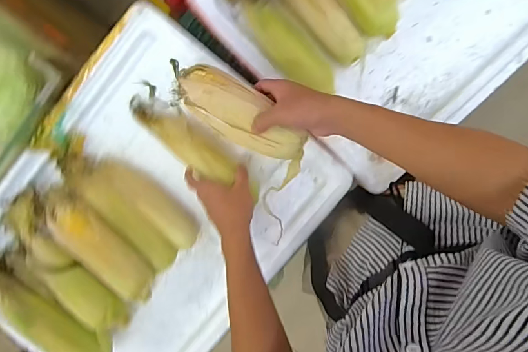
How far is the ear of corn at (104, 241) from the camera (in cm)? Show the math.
Edge pixels: (46, 203), (151, 292)
True size ~ 21.1 cm
Apparent size = sqrt((151 - 46)**2 + (292 - 203)**2) = 138 px
Focal length ~ 380 px
Depth = focal length * true size / apparent size = 380 * 21.1 / 138 = 58.1 cm
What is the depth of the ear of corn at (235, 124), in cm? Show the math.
Edge pixels: (170, 60), (300, 167)
True size ~ 22.6 cm
Apparent size = sqrt((300 - 170)**2 + (167 - 60)**2) = 168 px
Depth = focal length * true size / apparent size = 380 * 22.6 / 168 = 51.1 cm
